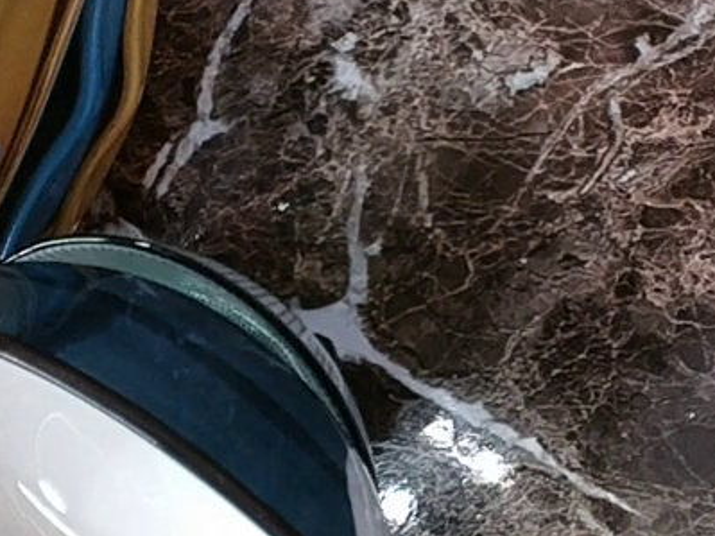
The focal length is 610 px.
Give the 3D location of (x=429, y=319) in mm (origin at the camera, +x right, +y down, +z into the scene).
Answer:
(19, 14, 161)

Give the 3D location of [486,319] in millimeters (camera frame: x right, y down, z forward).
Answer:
(34, 14, 157)

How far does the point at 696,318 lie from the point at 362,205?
94 mm

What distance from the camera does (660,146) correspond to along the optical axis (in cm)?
14.1

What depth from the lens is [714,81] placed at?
5.33 inches

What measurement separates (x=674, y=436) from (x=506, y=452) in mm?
48

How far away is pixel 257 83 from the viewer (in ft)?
0.527

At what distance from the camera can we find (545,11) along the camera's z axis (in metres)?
0.142

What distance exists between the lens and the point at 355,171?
0.159 m

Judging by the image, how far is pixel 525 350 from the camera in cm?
15.6

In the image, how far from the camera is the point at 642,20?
0.450 feet

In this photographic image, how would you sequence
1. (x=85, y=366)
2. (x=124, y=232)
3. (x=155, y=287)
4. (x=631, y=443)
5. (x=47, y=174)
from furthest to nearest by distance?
(x=124, y=232) → (x=631, y=443) → (x=47, y=174) → (x=155, y=287) → (x=85, y=366)

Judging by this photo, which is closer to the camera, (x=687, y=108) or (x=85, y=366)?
(x=85, y=366)

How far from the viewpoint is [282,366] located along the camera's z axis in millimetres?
91

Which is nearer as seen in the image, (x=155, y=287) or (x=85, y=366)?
(x=85, y=366)

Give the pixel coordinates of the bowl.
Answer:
(94,445)

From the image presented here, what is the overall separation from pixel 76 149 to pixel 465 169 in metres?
0.095

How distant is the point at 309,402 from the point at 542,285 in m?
0.086

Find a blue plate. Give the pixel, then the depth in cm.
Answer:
[76, 131], 12.6 cm
